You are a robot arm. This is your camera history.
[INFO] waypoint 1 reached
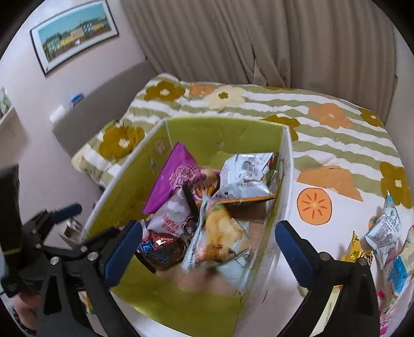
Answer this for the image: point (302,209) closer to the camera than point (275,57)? Yes.
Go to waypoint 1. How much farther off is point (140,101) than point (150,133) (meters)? 0.633 m.
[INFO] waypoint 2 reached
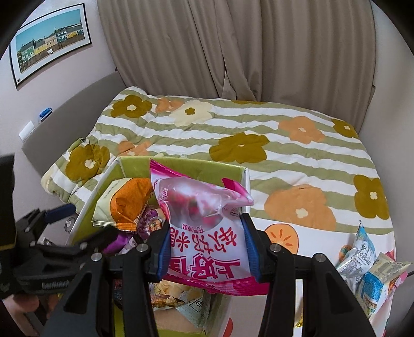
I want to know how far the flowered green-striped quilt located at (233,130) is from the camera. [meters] 0.769 m.
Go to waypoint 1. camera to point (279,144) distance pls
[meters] 0.233 m.
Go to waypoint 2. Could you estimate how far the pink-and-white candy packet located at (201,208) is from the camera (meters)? 0.105 m.
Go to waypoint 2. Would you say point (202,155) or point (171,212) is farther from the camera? Point (202,155).
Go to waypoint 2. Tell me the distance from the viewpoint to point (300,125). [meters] 0.726 m.
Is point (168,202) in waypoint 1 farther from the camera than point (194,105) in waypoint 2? No.
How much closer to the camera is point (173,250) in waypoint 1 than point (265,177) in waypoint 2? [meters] 0.348 m.
